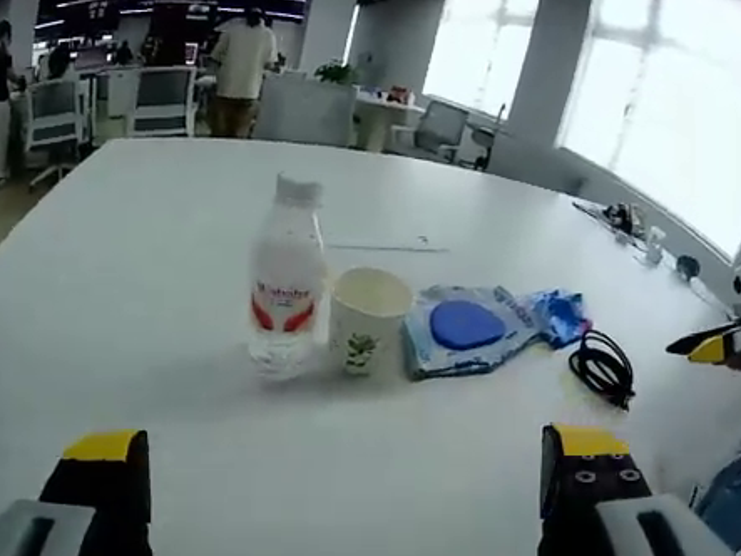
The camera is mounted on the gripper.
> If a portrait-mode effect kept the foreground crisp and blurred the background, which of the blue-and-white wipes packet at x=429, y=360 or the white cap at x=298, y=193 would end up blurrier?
the blue-and-white wipes packet
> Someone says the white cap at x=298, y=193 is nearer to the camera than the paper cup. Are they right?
yes
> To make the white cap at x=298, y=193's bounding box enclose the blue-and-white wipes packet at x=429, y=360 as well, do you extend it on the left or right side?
right
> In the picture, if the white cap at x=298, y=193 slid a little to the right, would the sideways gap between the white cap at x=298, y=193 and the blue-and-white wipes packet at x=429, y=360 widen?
no
